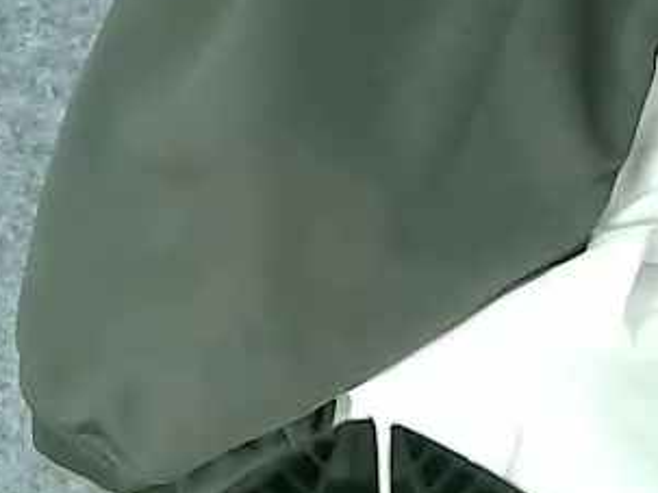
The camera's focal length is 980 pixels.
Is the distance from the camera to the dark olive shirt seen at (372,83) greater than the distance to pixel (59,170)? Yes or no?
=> no
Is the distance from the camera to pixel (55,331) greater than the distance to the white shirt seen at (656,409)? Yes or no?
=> yes
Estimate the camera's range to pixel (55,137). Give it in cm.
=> 33.8 cm
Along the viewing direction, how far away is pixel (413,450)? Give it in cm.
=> 12.5 cm
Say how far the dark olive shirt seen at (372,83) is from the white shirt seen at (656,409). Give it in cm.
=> 11.6 cm
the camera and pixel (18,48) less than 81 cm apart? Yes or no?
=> yes
